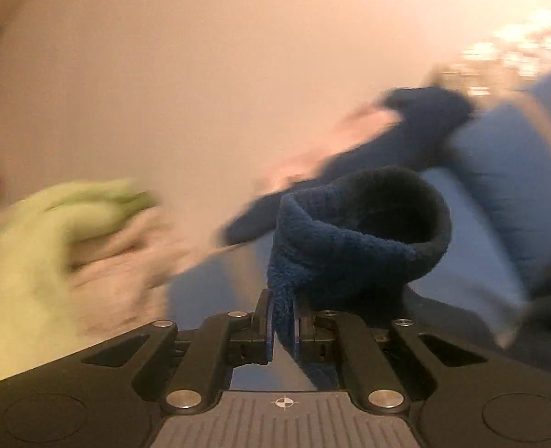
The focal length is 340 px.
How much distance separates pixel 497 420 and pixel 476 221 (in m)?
0.561

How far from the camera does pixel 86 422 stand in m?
0.051

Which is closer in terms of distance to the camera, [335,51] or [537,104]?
[537,104]

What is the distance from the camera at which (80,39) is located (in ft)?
3.142

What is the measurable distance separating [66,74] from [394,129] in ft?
3.694

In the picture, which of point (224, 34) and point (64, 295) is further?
point (224, 34)

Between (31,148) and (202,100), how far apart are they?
76.6 cm

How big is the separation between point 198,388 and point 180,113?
980 mm

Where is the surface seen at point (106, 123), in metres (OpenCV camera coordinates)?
(-0.555, -0.325, 0.988)

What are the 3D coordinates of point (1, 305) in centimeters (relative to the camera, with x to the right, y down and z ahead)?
(-37.7, 11.3, 34.7)

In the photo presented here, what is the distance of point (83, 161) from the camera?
1.025 metres

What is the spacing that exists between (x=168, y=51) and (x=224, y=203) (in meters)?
0.504

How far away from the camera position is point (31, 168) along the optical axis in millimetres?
1079

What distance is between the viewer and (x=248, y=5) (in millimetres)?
848

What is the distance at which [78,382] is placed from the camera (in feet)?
0.207

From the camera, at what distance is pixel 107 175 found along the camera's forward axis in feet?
3.332

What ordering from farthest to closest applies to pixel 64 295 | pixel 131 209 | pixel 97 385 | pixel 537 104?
pixel 131 209 > pixel 537 104 > pixel 64 295 > pixel 97 385

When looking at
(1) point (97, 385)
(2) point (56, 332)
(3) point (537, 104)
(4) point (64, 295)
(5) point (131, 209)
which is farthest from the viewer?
(5) point (131, 209)

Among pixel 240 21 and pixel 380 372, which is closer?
pixel 380 372

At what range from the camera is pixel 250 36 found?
865 mm

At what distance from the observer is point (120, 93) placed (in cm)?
96.4

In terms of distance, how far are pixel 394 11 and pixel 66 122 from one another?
3.695 ft

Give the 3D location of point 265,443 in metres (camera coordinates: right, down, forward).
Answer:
(-0.002, 0.039, 0.052)
